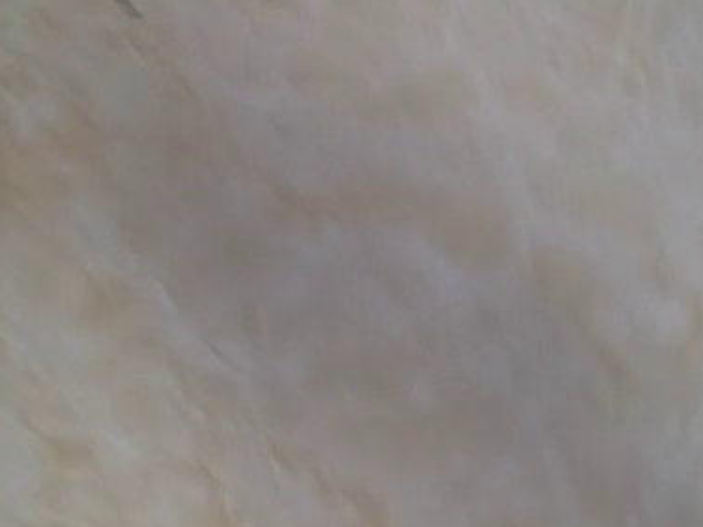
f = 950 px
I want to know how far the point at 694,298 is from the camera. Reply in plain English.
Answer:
From the viewpoint of this photo, the point at 694,298 is 41.8 centimeters away.
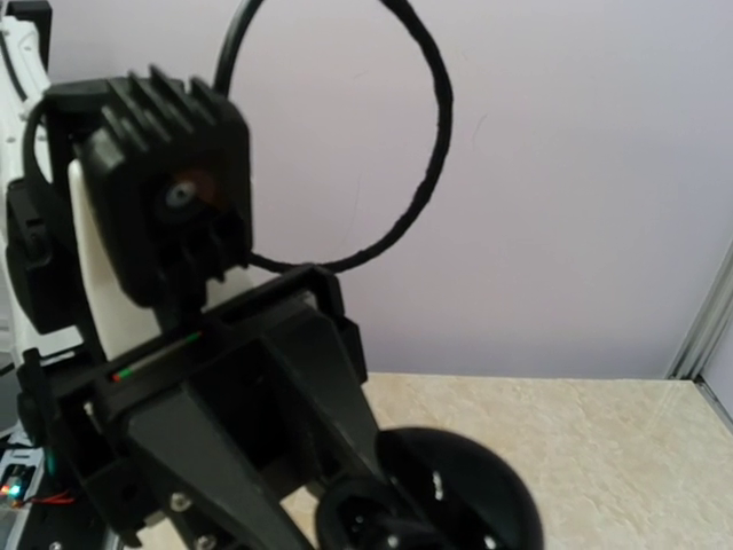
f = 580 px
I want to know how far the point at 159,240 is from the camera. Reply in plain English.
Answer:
From the viewpoint of this photo, the point at 159,240 is 12.6 centimeters away.
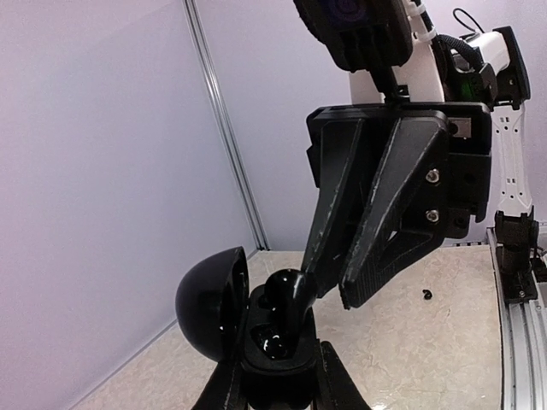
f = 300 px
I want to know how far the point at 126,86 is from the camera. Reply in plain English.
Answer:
From the viewpoint of this photo, the point at 126,86 is 66.9 centimeters away.
